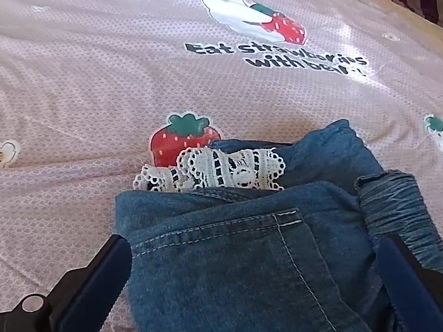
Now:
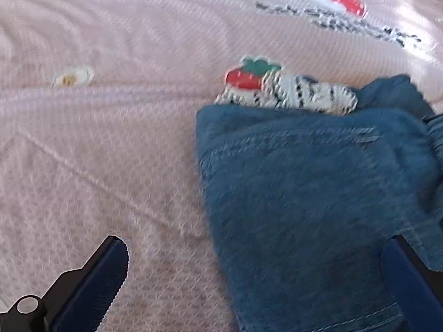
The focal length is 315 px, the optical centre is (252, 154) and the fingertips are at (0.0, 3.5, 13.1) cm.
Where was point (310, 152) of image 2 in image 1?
[225, 249]
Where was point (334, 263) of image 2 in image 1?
out of view
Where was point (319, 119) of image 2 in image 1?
[236, 207]
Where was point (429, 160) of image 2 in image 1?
[359, 238]
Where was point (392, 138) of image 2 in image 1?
[317, 219]
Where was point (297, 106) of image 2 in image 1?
[216, 184]
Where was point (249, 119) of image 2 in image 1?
[164, 209]
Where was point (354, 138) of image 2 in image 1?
[275, 223]
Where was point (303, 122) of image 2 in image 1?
[218, 213]
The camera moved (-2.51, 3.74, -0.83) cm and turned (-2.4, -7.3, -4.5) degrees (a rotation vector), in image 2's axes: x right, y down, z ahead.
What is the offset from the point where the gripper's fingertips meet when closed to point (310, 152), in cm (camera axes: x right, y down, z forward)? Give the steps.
Match in image 1: (225, 249)
Lens distortion: small
Without the rotation = (225, 249) rotated by (2.4, 7.3, 4.5) degrees = (259, 234)
Disparity in y = 234 - 152 = 82 px
Pixels from centre = 234 - 154 = 80 px
Depth = (focal length × move down - pixels from centre × move ahead) / disparity = (315 × 3.74 - 80 × (-0.83)) / 82 = (1178.1 - (-66.4)) / 82 = 1244.5 / 82 = 15.2 cm
Right of the camera = (x - centre x) × depth / focal length = (310 - 252) × 15.2 / 315 = 2.8 cm
Down from the camera = (y - centre y) × depth / focal length = (152 - 154) × 15.2 / 315 = -0.1 cm
Offset = (right, down, depth) - fingertips = (2.8, -0.1, 15.2) - (0.0, 3.5, 13.1) = (2.8, -3.6, 2.1) cm
Would the fingertips close on that exact spot? no
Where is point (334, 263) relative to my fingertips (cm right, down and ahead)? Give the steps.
Match in image 1: out of view, so can't triangulate
Depth ≈ 11.4 cm
Right of the camera ≈ 3.2 cm
Down from the camera ≈ 4.2 cm
Offset = (right, down, depth) - fingertips = (3.2, 4.2, 11.4) - (0.0, 3.5, 13.1) = (3.2, 0.7, -1.7) cm
Would the fingertips close on that exact spot? maybe
